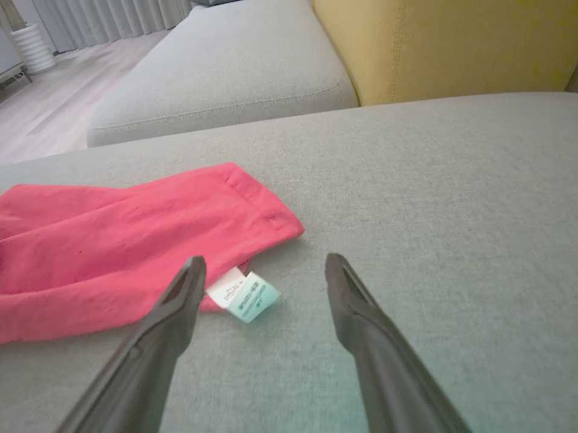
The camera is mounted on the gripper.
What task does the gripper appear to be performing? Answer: Picking up a piece of fabric
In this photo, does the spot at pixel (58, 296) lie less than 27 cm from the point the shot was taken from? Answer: yes
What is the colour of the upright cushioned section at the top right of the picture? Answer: Mustard yellow
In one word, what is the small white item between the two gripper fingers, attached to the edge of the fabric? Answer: Label
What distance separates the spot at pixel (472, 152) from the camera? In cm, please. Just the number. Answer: 28.4
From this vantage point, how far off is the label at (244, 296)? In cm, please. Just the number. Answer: 16.5
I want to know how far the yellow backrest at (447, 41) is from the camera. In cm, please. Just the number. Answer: 44.6
